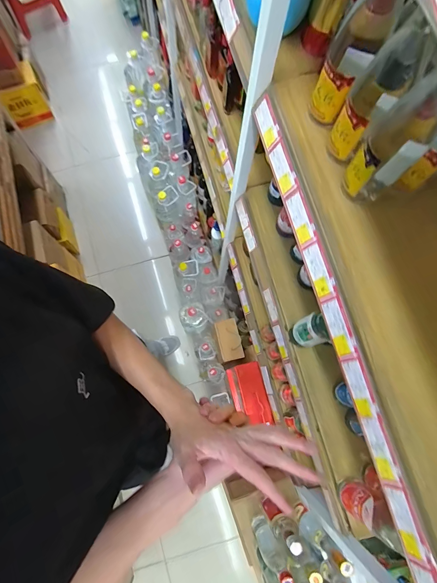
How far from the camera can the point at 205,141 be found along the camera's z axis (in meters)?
1.243

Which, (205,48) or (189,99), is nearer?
(205,48)

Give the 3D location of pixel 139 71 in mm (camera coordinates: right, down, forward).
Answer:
(-513, -1379, 1927)

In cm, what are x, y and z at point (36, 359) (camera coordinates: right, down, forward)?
(-25.4, 9.5, 37.0)

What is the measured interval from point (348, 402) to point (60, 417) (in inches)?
22.56

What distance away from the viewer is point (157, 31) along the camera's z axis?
1.837 m

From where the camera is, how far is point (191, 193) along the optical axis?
63.06 inches

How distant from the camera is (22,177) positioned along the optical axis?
4.411ft

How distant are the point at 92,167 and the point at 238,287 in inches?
60.55

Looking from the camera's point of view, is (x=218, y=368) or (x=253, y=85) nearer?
(x=253, y=85)

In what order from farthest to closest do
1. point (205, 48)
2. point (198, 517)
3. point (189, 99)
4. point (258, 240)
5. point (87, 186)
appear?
point (87, 186)
point (198, 517)
point (189, 99)
point (205, 48)
point (258, 240)

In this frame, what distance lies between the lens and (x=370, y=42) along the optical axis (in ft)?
1.523

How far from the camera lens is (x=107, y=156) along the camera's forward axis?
79.45 inches

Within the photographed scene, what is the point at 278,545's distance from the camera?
2.245 ft

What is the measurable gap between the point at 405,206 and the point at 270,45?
1.117 ft

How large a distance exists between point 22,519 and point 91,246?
1738mm

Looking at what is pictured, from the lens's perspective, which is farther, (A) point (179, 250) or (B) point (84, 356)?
(A) point (179, 250)

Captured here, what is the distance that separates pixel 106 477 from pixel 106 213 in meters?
1.842

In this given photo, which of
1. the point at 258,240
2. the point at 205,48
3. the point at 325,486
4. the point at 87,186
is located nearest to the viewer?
the point at 325,486

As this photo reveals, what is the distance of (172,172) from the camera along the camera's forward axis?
5.682 ft

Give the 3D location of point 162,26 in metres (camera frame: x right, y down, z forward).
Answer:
(-0.269, -1.210, 1.432)

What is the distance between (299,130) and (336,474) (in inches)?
28.46

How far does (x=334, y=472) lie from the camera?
0.657 meters
